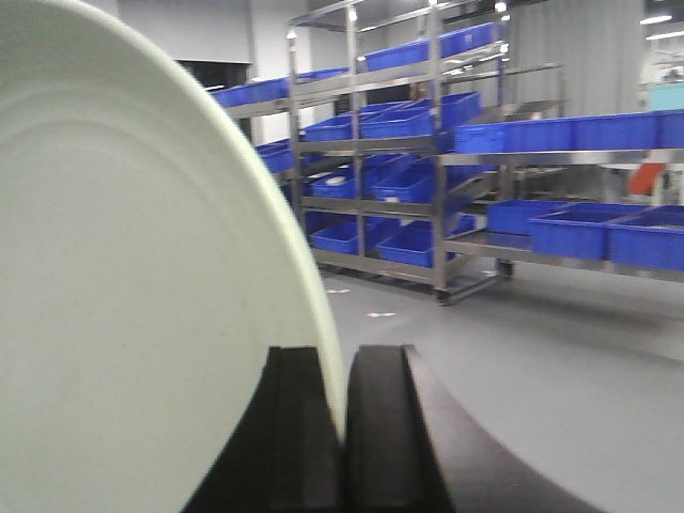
* **pixel x=24, y=150 range from camera:** 18 centimeters
* **measured depth of pixel x=88, y=304:** 17 centimeters
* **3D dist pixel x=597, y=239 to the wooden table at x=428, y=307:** no wooden table in this image
* **the plate at x=129, y=300 z distance from camera:** 16 centimeters
